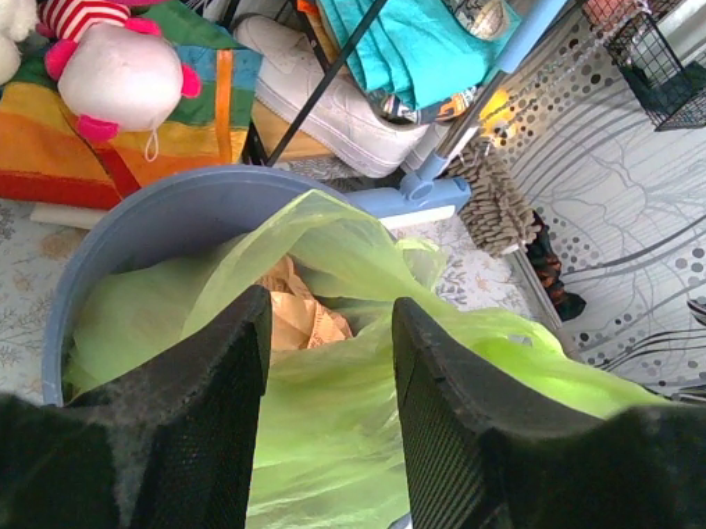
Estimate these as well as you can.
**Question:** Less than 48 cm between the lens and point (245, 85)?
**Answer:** no

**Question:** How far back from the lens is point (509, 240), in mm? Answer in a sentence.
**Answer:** The camera is separated from point (509, 240) by 822 mm.

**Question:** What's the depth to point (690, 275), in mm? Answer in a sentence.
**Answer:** The z-distance from the camera to point (690, 275) is 765 mm.

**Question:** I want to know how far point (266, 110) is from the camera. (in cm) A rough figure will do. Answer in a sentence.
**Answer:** From the lens, point (266, 110) is about 70 cm away.

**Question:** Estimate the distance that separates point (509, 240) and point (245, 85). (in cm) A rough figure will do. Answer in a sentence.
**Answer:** As the crow flies, point (509, 240) to point (245, 85) is 44 cm.

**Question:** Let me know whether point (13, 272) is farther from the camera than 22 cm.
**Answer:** yes

